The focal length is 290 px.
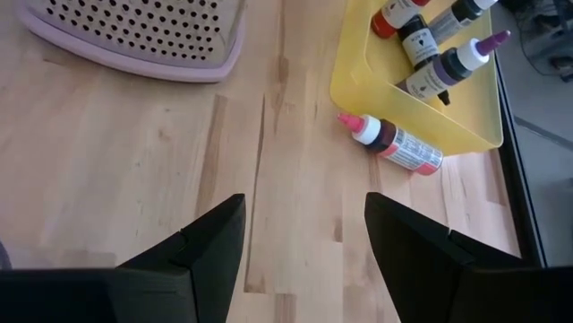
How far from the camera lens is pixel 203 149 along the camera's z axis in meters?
0.233

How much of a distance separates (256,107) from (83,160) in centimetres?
13.9

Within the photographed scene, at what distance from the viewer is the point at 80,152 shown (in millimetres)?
195

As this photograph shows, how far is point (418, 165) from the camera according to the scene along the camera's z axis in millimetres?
302

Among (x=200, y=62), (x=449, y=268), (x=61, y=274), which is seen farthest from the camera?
(x=200, y=62)

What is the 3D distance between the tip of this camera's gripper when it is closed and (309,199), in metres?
0.153

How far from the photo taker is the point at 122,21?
199mm

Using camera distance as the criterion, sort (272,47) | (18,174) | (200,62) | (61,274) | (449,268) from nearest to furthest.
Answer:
1. (61,274)
2. (449,268)
3. (18,174)
4. (200,62)
5. (272,47)

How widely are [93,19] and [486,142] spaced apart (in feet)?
1.166

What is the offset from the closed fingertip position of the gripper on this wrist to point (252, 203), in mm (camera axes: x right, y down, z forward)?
(-36, 17, 128)

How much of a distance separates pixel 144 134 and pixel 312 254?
16.5 centimetres

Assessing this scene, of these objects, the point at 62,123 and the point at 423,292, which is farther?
the point at 62,123

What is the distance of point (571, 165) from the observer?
7.677 ft

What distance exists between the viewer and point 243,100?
263 millimetres

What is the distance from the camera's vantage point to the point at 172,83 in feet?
0.782

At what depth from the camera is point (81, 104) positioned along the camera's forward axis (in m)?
0.205

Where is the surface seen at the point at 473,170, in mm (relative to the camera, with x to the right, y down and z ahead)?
(247, 14, 379)

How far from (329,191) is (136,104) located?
0.585 ft

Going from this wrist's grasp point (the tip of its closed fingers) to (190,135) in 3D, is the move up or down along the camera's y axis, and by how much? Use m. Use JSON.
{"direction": "up", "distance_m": 0.038}

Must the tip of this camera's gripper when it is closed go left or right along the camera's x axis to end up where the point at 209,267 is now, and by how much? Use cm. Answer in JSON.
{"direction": "left", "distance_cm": 2.8}

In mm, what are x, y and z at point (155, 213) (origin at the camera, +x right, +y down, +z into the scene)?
(-91, 38, 204)

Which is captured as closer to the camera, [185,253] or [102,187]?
[185,253]

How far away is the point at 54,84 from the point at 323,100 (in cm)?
22.6

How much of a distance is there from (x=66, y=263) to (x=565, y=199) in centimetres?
296.7

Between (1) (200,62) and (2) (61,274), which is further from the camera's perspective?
(1) (200,62)

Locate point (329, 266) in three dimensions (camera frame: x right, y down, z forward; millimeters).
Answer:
(39, 91, 250)

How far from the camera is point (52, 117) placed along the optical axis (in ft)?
0.639
